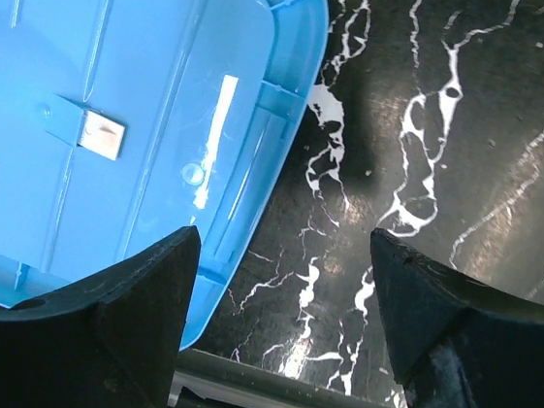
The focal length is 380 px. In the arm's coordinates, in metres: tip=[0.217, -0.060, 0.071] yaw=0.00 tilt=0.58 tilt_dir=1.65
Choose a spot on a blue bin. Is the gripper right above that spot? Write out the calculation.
Blue bin: pixel (144, 77)
Spot straight below the gripper: (289, 190)
Error right in the image ~ -0.072 m
Error up in the image ~ 0.060 m
Image right, in the arm's axes = (cos(yaw), sin(yaw)) = (cos(0.00), sin(0.00)) = (1.000, 0.000)
Image up, in the arm's axes = (-sin(yaw), cos(yaw)) = (0.000, 1.000)
Move = error right * image right + error up * image up = -0.072 * (1.000, 0.000) + 0.060 * (0.000, 1.000) = (-0.072, 0.060) m
New position = tip + move = (0.217, -0.060) + (-0.072, 0.060) = (0.145, 0.000) m
Distance to move = sqrt((-0.072)**2 + 0.060**2) = 0.094 m
Lined up (within 0.02 m)? 0.094 >= 0.02, so no
